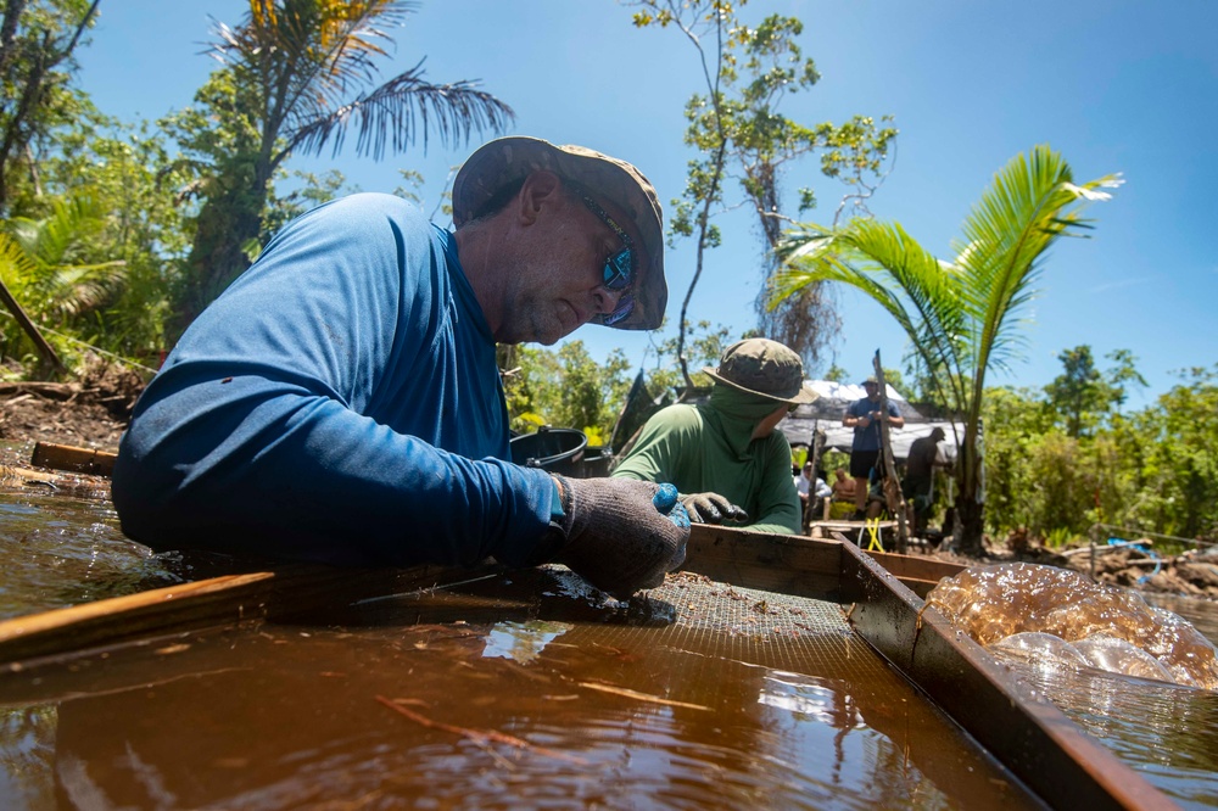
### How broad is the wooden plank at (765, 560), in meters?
0.086 m

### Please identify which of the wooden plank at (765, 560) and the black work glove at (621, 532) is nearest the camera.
the black work glove

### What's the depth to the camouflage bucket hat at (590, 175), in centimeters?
117.9 cm

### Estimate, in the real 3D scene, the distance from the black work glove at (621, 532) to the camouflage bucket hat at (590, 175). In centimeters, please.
54.6 cm

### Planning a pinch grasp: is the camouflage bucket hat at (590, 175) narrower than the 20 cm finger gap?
no

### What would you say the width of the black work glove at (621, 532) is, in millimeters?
129 mm

